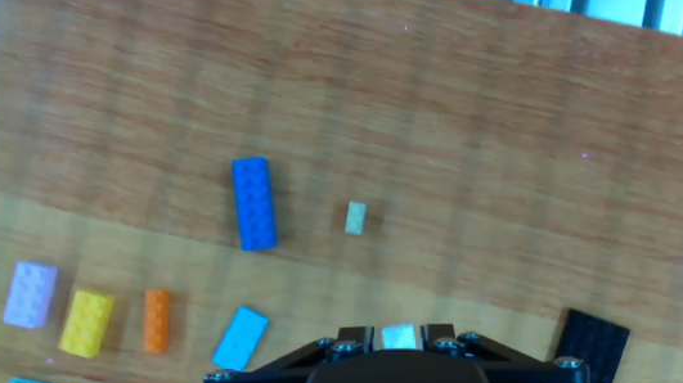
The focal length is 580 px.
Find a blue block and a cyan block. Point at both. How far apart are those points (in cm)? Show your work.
Blue block: at (252, 202), depth ≈ 30.5 cm
Cyan block: at (242, 336), depth ≈ 30.5 cm
Gap across the image ≈ 7.0 cm
Depth gap = 30.5 − 30.5 = 0.0 cm
Straight-line distance = √(gap across the image² + depth gap²) = √(7.0² + 0.0²) = 7.0 cm
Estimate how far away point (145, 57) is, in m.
0.321
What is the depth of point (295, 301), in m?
0.311
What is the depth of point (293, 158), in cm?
31.6
